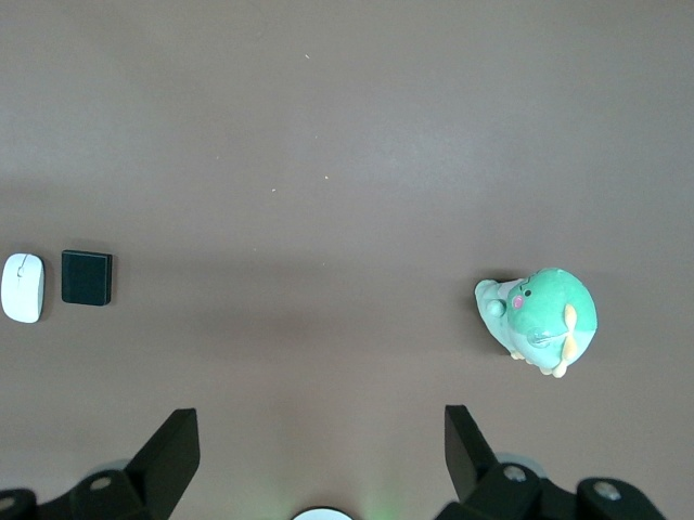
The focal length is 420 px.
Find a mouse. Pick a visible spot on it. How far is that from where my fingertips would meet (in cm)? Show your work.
Where the fingertips would meet: pixel (321, 414), depth: about 16.4 cm
Mouse: pixel (23, 273), depth: about 64.9 cm
Ahead = object depth - fingertip depth = 64.9 - 16.4 = 48.5 cm
Right of the fingertips: about -49.9 cm
Down from the fingertips: about -4.1 cm
Total distance = sqrt(ahead^2 + right^2 + down^2) = sqrt(48.5^2 + (-49.9)^2 + (-4.1)^2) = 69.7 cm
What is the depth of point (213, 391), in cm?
69.7
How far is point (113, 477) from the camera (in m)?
0.106
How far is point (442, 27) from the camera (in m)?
0.606
